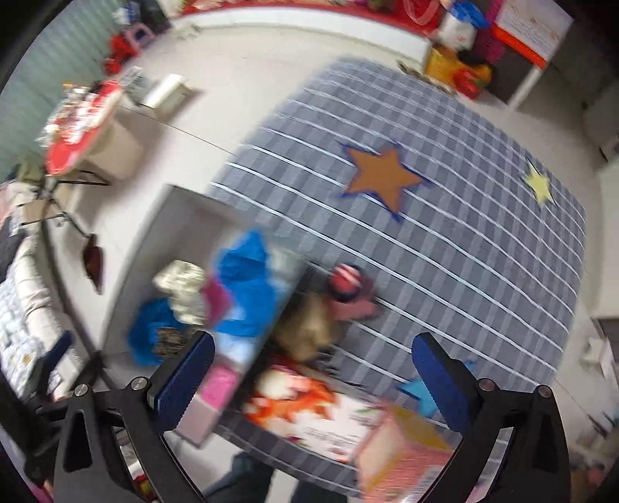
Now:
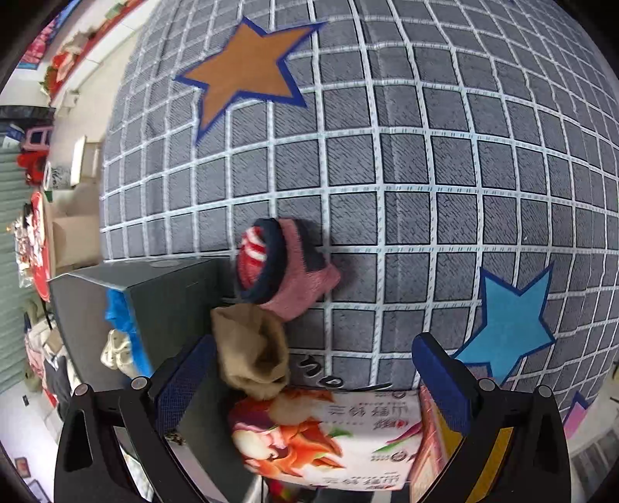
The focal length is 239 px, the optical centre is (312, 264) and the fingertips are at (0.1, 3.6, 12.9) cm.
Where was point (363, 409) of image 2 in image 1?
[350, 390]
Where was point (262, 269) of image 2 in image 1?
[352, 289]
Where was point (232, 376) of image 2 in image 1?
[306, 331]
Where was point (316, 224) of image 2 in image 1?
[372, 282]
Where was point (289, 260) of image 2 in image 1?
[363, 291]
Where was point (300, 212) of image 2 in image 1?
[369, 272]
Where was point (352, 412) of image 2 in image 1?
[345, 388]
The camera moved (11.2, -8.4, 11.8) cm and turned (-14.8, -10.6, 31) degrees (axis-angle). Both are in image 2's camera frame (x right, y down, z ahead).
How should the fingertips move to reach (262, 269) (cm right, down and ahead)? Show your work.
In image 1: (352, 289)
Lens distortion: small
Corrected for the turn = (352, 289) rotated by (14.8, 10.6, -31) degrees = (389, 191)
Shift in x = 389 - 262 = 127 px
Pixels from centre = 389 - 312 = 77 px
Depth = (focal length × move right - pixels from centre × move ahead) / shift = (239 × 11.2 - 77 × 11.8) / 127 = (2676.8 - 908.6) / 127 = 1768.2 / 127 = 13.9 cm
Right of the camera = (x - centre x) × depth / focal length = (262 - 312) × 13.9 / 239 = -2.9 cm
Down from the camera = (y - centre y) × depth / focal length = (269 - 264) × 13.9 / 239 = 0.3 cm
Offset = (right, down, depth) - fingertips = (-2.9, 0.3, 13.9) - (0.1, 3.6, 12.9) = (-3.0, -3.3, 1.0) cm
Between the fingers? no
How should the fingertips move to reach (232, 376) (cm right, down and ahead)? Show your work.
In image 1: (306, 331)
Lens distortion: too large to triangulate
Estimated depth ≈ 14.1 cm
Right of the camera ≈ -5.3 cm
Down from the camera ≈ 7.5 cm
Offset = (right, down, depth) - fingertips = (-5.3, 7.5, 14.1) - (0.1, 3.6, 12.9) = (-5.4, 3.9, 1.2) cm
Between the fingers? no
